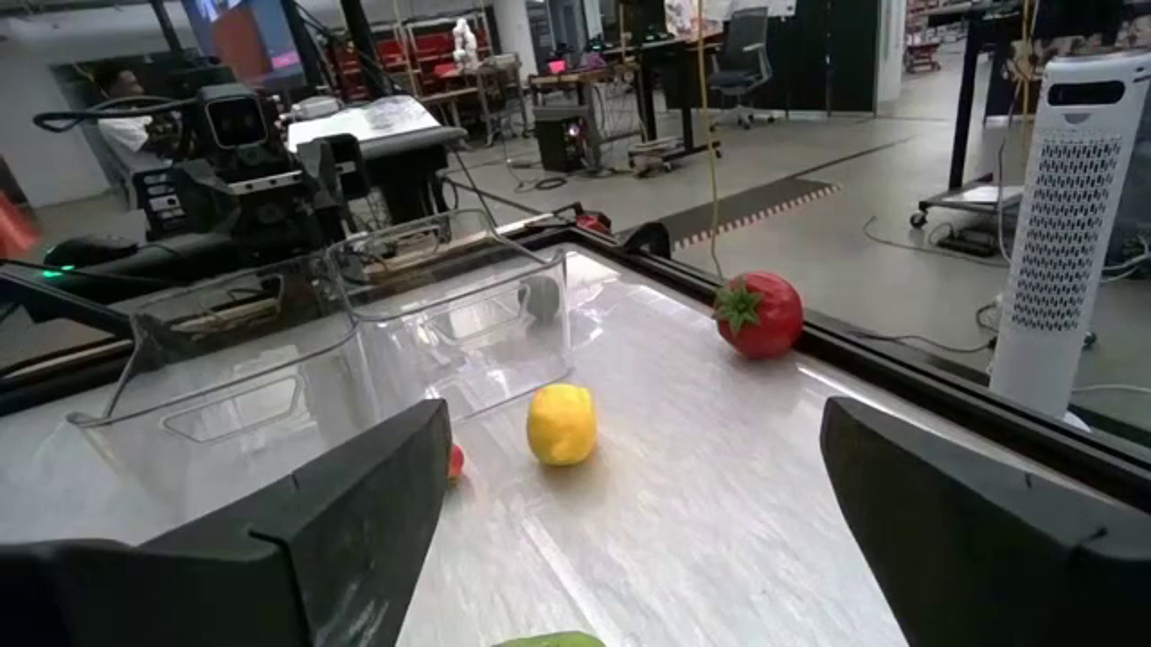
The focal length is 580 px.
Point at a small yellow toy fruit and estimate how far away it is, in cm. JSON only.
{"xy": [562, 414], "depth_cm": 37.8}
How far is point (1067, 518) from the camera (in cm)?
6.2
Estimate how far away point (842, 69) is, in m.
5.714
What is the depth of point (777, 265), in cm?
285.9
